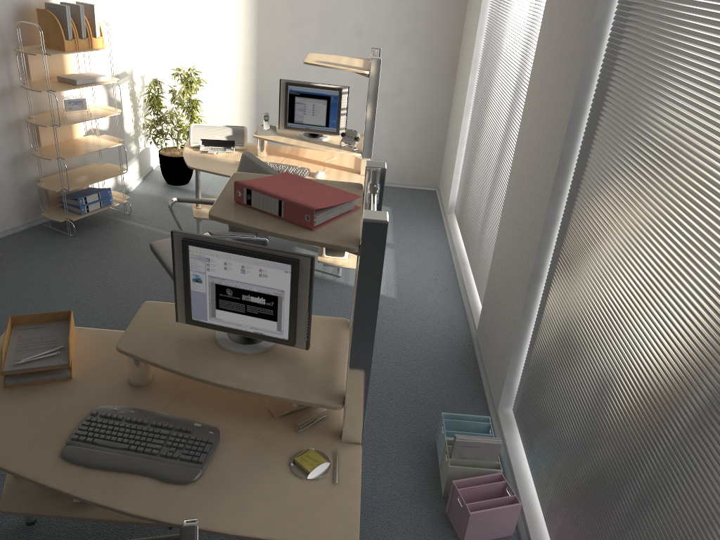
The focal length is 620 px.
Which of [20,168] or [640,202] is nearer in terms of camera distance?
[640,202]

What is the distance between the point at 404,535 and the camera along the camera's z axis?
2.70m

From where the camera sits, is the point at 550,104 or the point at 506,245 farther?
the point at 506,245

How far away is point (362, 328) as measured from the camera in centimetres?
192

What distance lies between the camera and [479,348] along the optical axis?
3.98m

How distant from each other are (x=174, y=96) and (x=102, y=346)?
12.2 feet

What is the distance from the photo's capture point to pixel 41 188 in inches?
188

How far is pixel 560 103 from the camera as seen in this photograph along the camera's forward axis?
282 centimetres

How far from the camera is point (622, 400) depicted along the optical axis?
2.09 m

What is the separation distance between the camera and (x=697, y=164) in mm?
1761

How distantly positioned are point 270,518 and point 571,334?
146 centimetres

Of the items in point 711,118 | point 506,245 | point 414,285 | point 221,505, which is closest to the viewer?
point 711,118

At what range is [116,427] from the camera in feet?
6.79

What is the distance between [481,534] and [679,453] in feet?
3.95

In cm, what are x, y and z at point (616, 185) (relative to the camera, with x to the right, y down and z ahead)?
(94, -31, 230)

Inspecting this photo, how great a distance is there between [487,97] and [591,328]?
2843 millimetres

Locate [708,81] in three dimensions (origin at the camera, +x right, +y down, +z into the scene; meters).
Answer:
(0.97, -0.52, 1.74)

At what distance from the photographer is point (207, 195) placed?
19.5ft

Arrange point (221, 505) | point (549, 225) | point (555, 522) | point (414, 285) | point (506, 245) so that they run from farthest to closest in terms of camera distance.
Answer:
point (414, 285), point (506, 245), point (549, 225), point (555, 522), point (221, 505)

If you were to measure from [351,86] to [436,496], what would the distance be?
14.3ft

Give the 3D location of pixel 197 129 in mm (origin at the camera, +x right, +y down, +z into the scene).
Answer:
(-1252, -1079, 4797)

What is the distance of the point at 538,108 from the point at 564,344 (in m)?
1.23

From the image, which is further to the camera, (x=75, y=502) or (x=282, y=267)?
(x=75, y=502)
